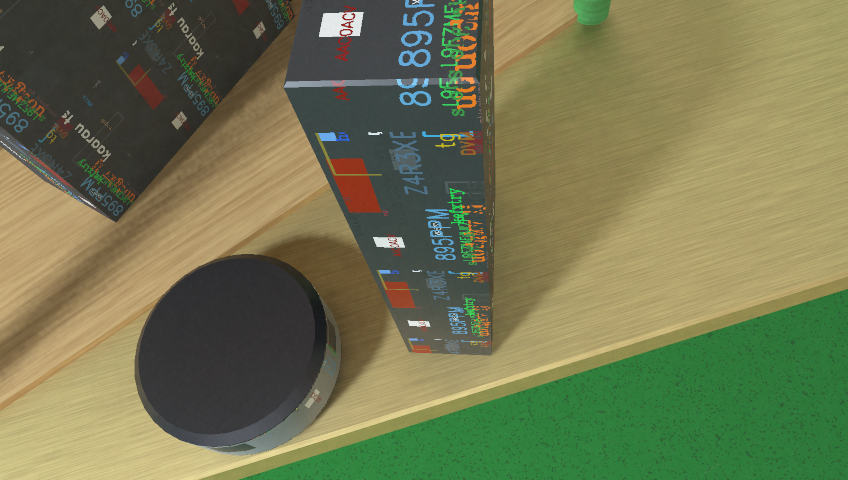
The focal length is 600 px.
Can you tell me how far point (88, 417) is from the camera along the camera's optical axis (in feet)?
0.934

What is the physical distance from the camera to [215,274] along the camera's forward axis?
0.271 metres

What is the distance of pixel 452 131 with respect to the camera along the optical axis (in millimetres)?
127

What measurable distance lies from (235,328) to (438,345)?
0.088m

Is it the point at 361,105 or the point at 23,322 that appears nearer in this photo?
the point at 361,105

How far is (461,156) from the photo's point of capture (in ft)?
0.442

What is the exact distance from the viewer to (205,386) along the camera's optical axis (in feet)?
0.815

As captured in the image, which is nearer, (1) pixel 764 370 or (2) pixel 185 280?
(2) pixel 185 280

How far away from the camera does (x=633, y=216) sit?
0.300m

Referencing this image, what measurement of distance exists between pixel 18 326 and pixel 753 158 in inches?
15.00

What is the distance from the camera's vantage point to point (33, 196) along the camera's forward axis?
1.119ft

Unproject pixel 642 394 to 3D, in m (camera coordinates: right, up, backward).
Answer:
(0.389, -0.275, -1.076)

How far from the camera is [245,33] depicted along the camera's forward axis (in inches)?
13.78

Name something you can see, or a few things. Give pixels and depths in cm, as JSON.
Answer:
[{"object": "can", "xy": [238, 355], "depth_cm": 25.3}]

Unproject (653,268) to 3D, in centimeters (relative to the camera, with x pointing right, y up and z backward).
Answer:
(10.9, -1.3, -28.6)

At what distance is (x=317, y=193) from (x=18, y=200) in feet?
0.566

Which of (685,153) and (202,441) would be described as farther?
(685,153)
